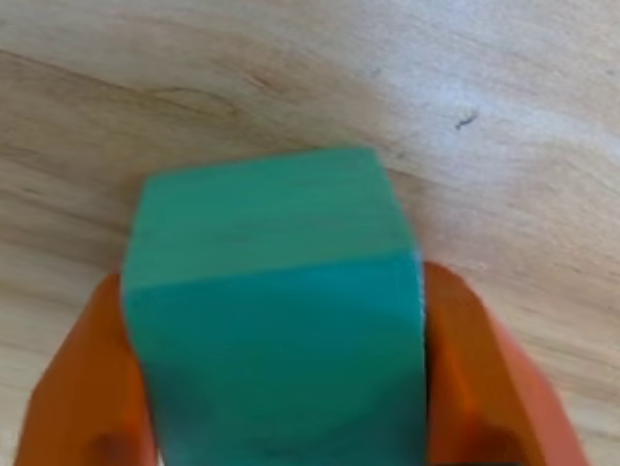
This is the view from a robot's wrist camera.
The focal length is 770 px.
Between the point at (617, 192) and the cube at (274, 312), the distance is 7.5 centimetres.
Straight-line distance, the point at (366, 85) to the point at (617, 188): 5.1 centimetres.
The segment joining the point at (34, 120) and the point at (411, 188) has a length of 6.8 centimetres.
